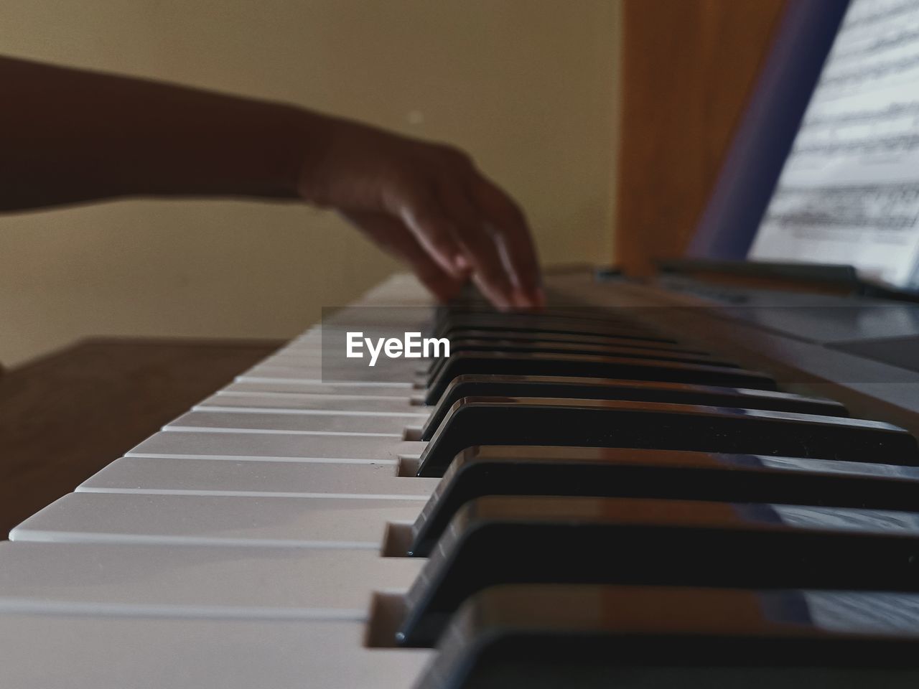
The actual distance between the black key at pixel (624, 393) and the white key at pixel (215, 522) is close to 2.8 inches.
